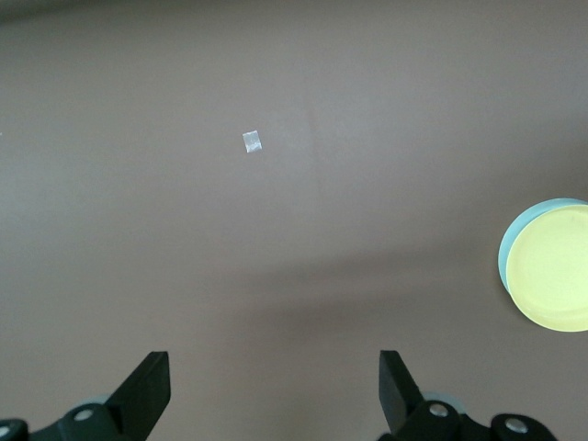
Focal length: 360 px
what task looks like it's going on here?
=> it's not clear from one photo, but the gripper may be about to handle the round plate-like things.
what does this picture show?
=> a robot gripper's two dark fingers are over a plain greyish surface, with a round yellow thing on top of a light blue one at the right edge.
Can you measure the yellow plate seen at column 556, row 276 to the point at column 463, row 398, in cm? Answer in a sentence.
=> In the real scene, the yellow plate seen at column 556, row 276 and the point at column 463, row 398 are separated by 23.8 cm, point to point.
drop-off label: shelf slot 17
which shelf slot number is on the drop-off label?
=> it's slot 17.
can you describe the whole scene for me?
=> it's a mostly empty, dull grey-brown surface with soft shadows across it. two black gripper fingers poke in from the bottom, and a yellow disc overlaps a light blue one on the right. there's also a small pale square patch on the surface near the top.
